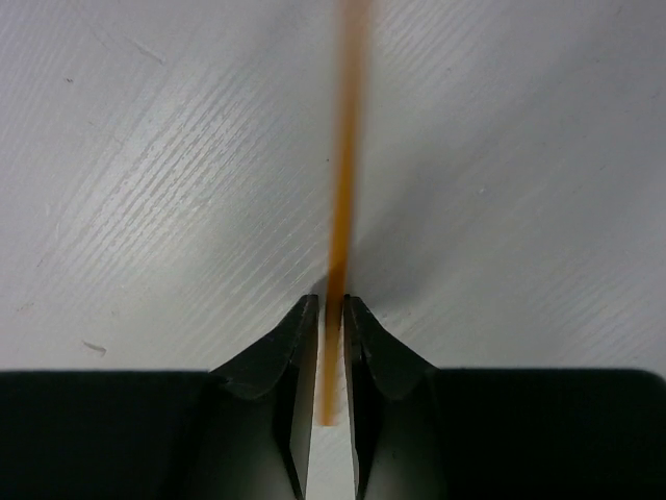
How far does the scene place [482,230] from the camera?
0.137 metres

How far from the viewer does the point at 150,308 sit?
15.5 cm

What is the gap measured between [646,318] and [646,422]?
0.144 meters

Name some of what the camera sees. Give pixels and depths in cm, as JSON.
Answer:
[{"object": "thin orange utensil", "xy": [346, 156], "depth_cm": 13.2}]

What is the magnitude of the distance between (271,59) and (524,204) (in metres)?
0.093

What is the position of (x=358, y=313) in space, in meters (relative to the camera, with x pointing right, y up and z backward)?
(0.009, -0.019, -0.121)

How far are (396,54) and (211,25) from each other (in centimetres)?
5.6

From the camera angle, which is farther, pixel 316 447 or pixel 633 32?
pixel 316 447

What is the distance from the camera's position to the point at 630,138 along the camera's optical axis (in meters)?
0.125

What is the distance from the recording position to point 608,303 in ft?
0.470

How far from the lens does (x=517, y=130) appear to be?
0.126 meters

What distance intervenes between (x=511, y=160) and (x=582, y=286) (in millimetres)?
53

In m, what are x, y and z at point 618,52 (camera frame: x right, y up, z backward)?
(0.084, 0.057, -0.117)

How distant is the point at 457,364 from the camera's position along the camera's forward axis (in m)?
0.155

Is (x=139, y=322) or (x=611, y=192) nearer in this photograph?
(x=611, y=192)

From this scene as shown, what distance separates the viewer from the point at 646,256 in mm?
137

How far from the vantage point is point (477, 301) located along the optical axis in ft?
0.478

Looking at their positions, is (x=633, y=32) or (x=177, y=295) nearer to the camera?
(x=633, y=32)
